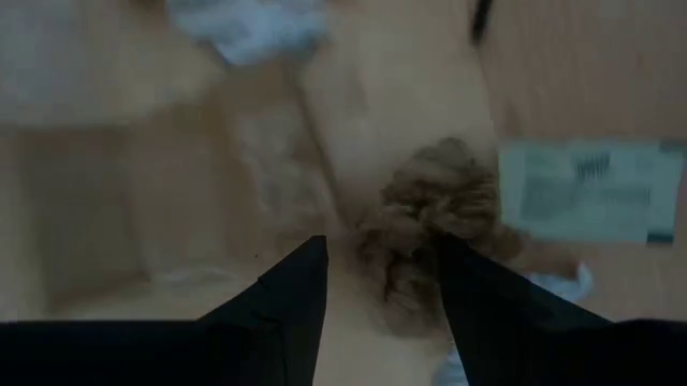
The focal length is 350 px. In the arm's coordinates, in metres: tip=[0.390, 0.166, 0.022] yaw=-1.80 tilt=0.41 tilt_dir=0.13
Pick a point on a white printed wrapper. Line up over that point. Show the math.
White printed wrapper: pixel (590, 193)
Going straight down, the gripper lands at: (381, 248)
Gap right in the image ≈ 0.070 m
Gap up in the image ≈ 0.020 m
Image right, in the arm's axes = (cos(yaw), sin(yaw)) = (cos(-1.80), sin(-1.80)) = (-0.227, -0.974)
Image up, in the arm's axes = (-sin(yaw), cos(yaw)) = (0.974, -0.227)
Move = gap right * image right + gap up * image up = 0.070 * (-0.227, -0.974) + 0.020 * (0.974, -0.227) = (0.004, -0.073) m
New position = tip + move = (0.390, 0.166) + (0.004, -0.073) = (0.394, 0.093) m
Length of the move = sqrt(0.004^2 + (-0.073)^2) = 0.073 m
Already lined up (within 0.02 m)? 0.073 >= 0.02, so no
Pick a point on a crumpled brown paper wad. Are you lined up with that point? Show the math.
Crumpled brown paper wad: pixel (430, 232)
Going straight down, the gripper lands at: (381, 248)
Gap right in the image ≈ 0.017 m
Gap up in the image ≈ 0.006 m
Image right, in the arm's axes = (cos(yaw), sin(yaw)) = (cos(-1.80), sin(-1.80)) = (-0.227, -0.974)
Image up, in the arm's axes = (-sin(yaw), cos(yaw)) = (0.974, -0.227)
Move = gap right * image right + gap up * image up = 0.017 * (-0.227, -0.974) + 0.006 * (0.974, -0.227) = (0.002, -0.018) m
New position = tip + move = (0.390, 0.166) + (0.002, -0.018) = (0.392, 0.148) m
Length of the move = sqrt(0.002^2 + (-0.018)^2) = 0.018 m
Lined up (within 0.02 m)? 0.018 < 0.02, so yes
